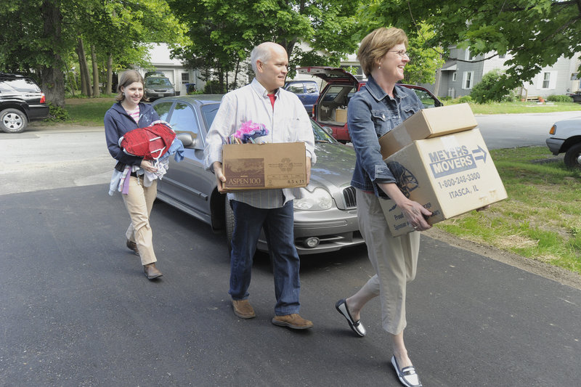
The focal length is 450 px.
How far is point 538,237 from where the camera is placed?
5.06m

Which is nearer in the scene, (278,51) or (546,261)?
(278,51)

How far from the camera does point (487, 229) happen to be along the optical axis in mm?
5445

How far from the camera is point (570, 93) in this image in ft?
123

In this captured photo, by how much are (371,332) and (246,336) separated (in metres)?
0.89

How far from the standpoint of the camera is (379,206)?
2580 mm

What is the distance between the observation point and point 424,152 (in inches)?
89.3

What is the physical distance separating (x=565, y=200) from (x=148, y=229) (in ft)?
19.0

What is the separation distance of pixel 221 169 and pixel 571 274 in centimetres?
353

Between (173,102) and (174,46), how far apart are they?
20077 mm

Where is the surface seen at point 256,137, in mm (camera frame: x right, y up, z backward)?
(-212, 352, -2824)

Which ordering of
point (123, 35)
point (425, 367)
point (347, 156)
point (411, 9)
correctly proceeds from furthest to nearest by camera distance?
point (123, 35)
point (411, 9)
point (347, 156)
point (425, 367)

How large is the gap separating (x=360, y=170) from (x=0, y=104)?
15.8 meters

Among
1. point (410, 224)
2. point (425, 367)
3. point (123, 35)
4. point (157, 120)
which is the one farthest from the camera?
point (123, 35)

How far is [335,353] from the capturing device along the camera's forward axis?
294 cm

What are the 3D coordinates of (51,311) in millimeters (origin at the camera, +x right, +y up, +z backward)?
(-1843, -909, -3469)

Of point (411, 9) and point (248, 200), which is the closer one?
point (248, 200)

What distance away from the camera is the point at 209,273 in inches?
167

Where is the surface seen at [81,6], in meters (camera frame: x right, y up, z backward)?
(-8.27, 7.39, -17.78)

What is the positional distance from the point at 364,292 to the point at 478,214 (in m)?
3.68

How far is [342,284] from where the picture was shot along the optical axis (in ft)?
13.1

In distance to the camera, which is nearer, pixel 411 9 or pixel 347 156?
pixel 347 156

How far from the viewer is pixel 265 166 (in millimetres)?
2789
